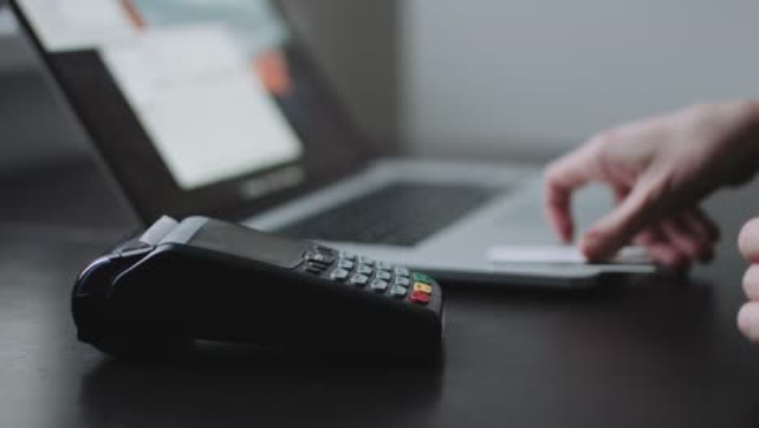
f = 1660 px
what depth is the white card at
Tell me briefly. I'd say 893 mm.
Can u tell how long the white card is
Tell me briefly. It's 87 mm long.
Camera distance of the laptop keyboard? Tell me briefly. About 1044 mm from the camera.
